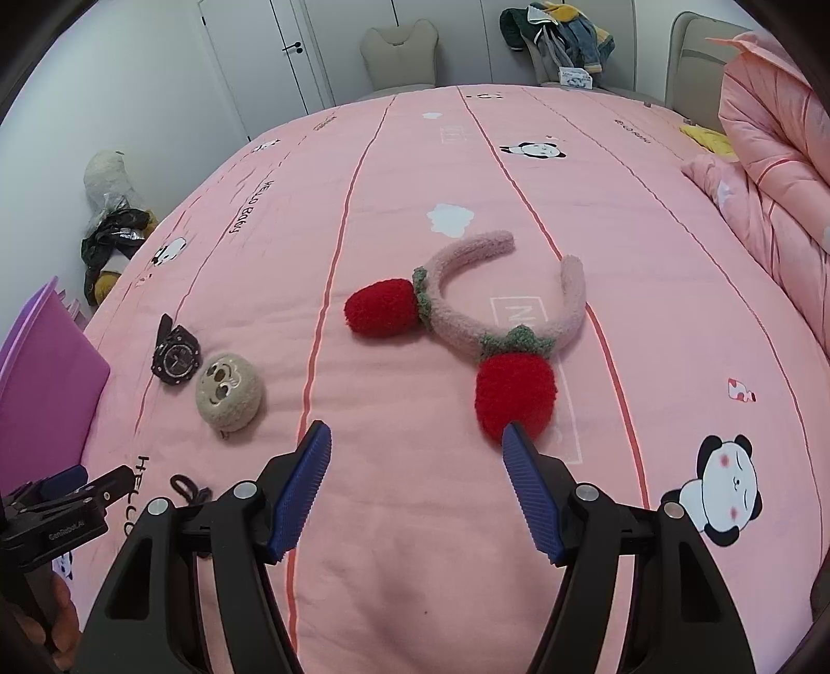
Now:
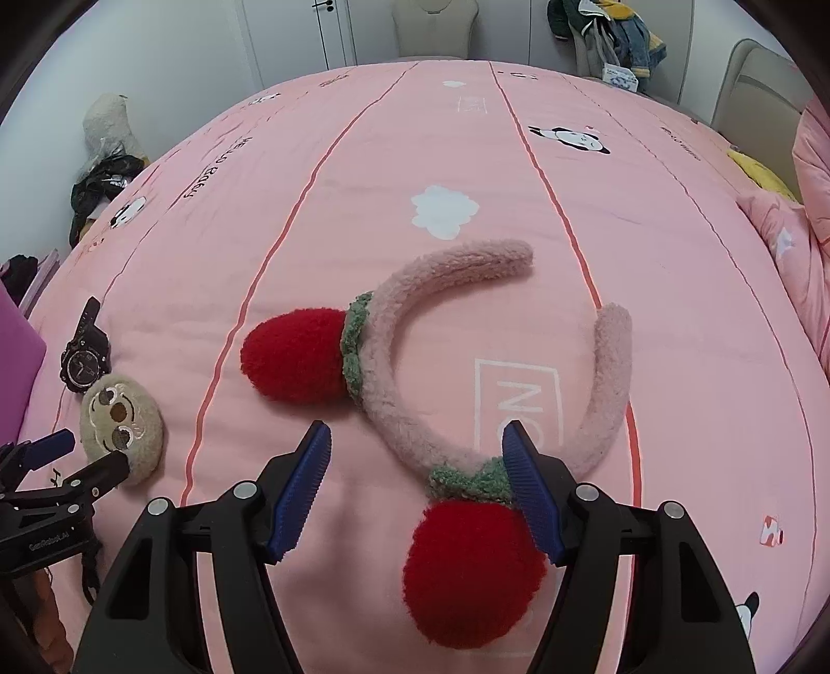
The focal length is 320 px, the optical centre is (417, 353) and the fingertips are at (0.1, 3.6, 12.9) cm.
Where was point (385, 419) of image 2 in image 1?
[448, 319]
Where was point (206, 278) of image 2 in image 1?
[284, 283]
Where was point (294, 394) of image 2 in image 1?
[388, 323]
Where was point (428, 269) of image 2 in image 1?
[452, 251]
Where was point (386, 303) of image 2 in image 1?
[433, 270]
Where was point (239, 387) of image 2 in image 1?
[339, 339]
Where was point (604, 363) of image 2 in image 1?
[567, 285]
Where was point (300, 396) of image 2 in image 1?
[391, 325]
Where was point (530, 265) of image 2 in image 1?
[513, 244]
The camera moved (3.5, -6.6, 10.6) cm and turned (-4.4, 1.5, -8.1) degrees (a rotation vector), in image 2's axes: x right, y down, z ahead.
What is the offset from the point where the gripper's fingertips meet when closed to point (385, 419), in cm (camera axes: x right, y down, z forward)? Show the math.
Match in image 1: (448, 319)
Lens distortion: small
Corrected for the turn = (448, 319) rotated by (4.4, -1.5, 8.1) degrees = (446, 298)
Shift in y = 298 - 419 = -121 px
Pixels from centre = 298 - 353 = -55 px
Depth = (focal length * move down - pixels from centre * move ahead) / shift = (320 * (-6.6) - (-55) * 10.6) / (-121) = (-2112 - (-583)) / (-121) = -1529 / (-121) = 12.6 cm
Right of the camera = (x - centre x) * depth / focal length = (385 - 417) * 12.6 / 320 = -1.3 cm
Down from the camera = (y - centre y) * depth / focal length = (419 - 353) * 12.6 / 320 = 2.6 cm
From the fingertips = (right, down, depth) - fingertips = (-1.3, 2.6, 12.6) - (0.1, 3.6, 12.9) = (-1.4, -1.0, -0.3) cm
Is that point where the fingertips would close? maybe
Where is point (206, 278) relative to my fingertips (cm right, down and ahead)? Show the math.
Match in image 1: (284, 283)
Lens distortion: too large to triangulate
Depth ≈ 23.2 cm
Right of the camera ≈ -18.6 cm
Down from the camera ≈ -6.6 cm
From the fingertips = (right, down, depth) - fingertips = (-18.6, -6.6, 23.2) - (0.1, 3.6, 12.9) = (-18.7, -10.2, 10.3) cm
Is that point where the fingertips would close? no
